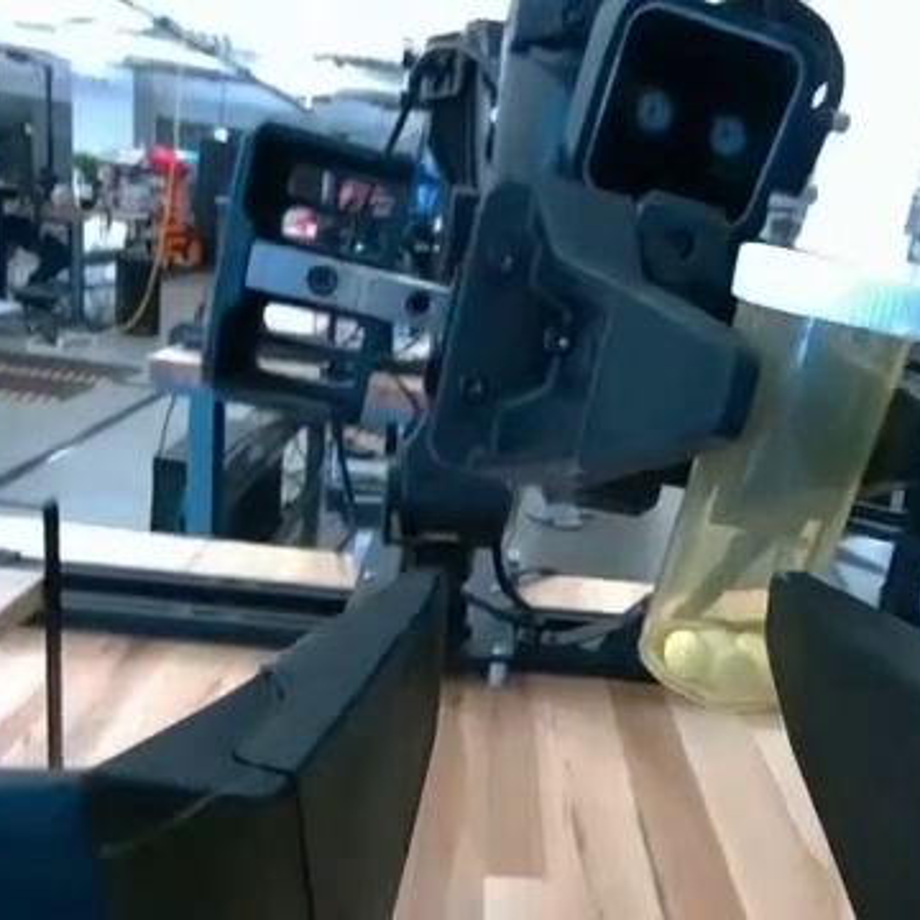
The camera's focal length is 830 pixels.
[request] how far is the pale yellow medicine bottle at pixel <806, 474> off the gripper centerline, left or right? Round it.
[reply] right 3 cm
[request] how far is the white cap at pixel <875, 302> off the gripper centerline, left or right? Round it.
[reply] right 4 cm
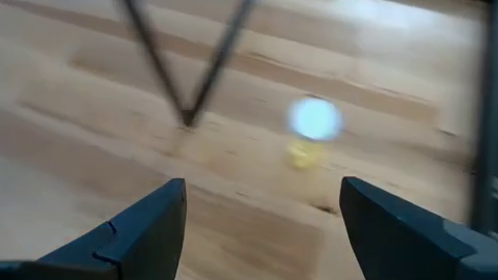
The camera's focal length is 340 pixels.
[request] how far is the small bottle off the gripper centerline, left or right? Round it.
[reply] right 3 cm
